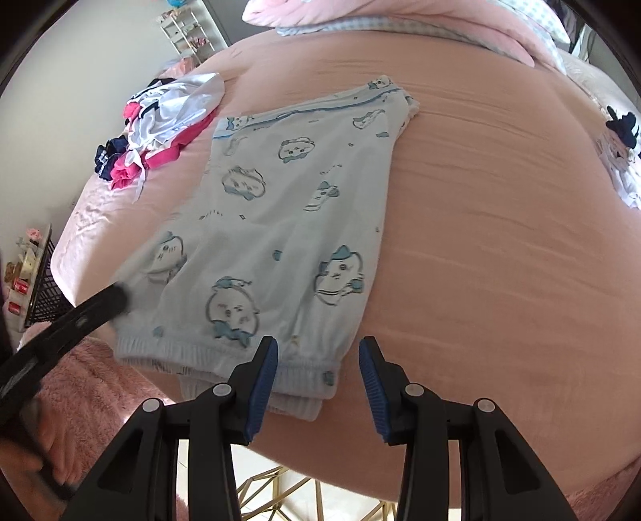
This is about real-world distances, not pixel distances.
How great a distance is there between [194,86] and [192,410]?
0.593 meters

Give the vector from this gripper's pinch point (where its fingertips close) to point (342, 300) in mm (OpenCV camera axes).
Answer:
(11, -24, 7)

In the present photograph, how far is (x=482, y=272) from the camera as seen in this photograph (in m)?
0.150

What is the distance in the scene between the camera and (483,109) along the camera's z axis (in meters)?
0.215

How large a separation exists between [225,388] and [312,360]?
0.193 ft

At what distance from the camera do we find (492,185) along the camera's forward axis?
173 millimetres

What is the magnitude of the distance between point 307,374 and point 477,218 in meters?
0.168

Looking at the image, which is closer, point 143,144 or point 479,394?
point 479,394

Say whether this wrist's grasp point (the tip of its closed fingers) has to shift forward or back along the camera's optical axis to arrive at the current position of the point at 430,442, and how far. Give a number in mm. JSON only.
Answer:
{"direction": "back", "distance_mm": 79}

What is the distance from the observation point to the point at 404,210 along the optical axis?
182 mm

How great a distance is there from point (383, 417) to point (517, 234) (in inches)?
7.04

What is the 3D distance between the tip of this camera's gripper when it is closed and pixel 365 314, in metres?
0.043

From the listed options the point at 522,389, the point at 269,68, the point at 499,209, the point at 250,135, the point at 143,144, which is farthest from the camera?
the point at 269,68

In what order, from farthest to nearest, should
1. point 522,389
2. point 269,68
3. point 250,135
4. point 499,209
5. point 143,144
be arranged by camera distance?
point 269,68
point 143,144
point 250,135
point 499,209
point 522,389

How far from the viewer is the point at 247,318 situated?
0.140 m

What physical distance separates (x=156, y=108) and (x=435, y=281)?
0.579m

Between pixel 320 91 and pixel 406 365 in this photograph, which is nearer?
pixel 406 365

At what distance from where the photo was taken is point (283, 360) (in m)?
0.126

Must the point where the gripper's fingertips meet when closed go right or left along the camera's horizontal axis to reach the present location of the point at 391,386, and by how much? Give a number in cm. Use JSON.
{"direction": "right", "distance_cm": 2.3}

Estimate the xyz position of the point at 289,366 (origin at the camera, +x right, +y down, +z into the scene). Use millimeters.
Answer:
(-16, 47, 125)

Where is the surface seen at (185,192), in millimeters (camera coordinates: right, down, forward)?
(-167, -104, 263)

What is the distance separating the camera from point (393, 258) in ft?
0.556

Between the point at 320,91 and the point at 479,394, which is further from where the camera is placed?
the point at 320,91

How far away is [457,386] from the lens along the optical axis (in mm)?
128

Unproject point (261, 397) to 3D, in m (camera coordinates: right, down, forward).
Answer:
(-0.021, 0.042, 0.078)

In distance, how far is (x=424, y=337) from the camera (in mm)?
145

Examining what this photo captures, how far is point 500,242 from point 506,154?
0.382 feet
